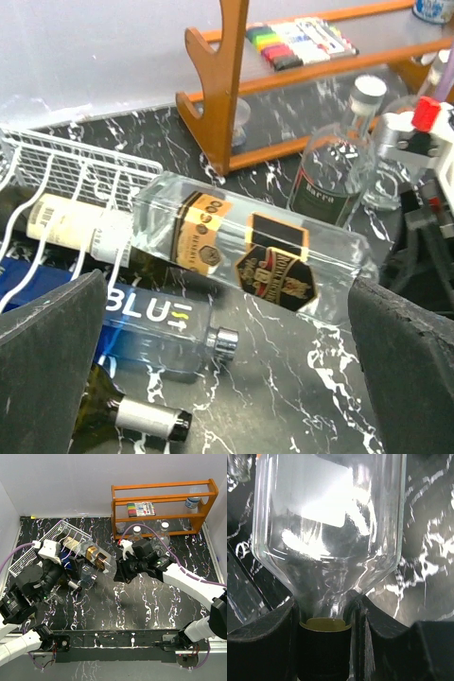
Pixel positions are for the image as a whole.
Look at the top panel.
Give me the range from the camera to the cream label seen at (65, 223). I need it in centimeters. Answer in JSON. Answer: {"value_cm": 47.2}
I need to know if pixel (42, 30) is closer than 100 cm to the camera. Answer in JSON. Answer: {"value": true}
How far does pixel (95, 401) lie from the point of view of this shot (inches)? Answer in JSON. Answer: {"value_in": 15.0}
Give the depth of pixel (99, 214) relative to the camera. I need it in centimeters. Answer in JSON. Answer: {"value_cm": 48.1}
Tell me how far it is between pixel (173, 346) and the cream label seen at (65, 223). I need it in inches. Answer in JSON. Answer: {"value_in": 7.5}
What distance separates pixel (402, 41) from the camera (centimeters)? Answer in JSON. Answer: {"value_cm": 64.5}
